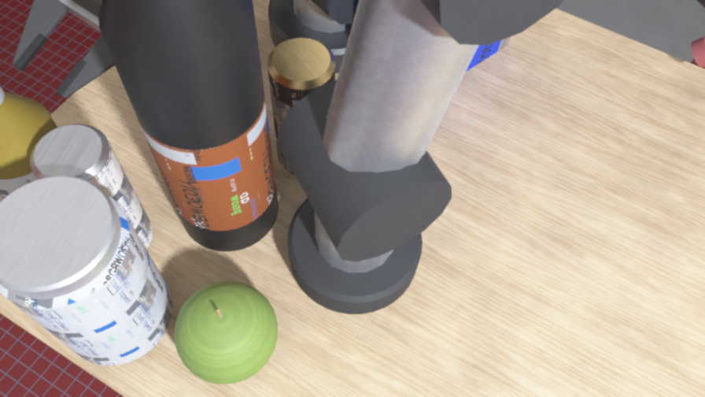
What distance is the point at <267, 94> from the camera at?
about 61.7 centimeters
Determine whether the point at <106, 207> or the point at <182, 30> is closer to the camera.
the point at <182, 30>
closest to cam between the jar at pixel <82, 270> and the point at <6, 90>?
the jar at pixel <82, 270>
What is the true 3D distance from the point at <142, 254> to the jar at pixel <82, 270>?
about 6.5 centimeters
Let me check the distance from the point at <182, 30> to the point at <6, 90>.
about 176.7 centimeters
